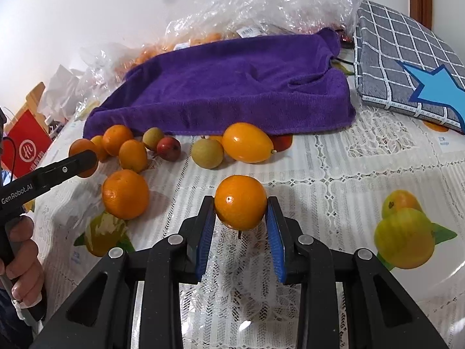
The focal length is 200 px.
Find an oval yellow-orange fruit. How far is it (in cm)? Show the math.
Position in the image: (244, 142)
Opposite edges: (222, 136), (273, 149)
Size in the image = √((273 - 222)² + (149 - 136)²) = 53 px
True size ≈ 4.2 cm
Distance = focal length · true size / size in the image = 200 · 4.2 / 53 = 15.8 cm
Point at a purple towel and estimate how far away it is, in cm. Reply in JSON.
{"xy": [280, 85], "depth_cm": 22.9}
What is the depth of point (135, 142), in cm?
18.2
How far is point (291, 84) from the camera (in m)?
0.22
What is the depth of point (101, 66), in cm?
37.4
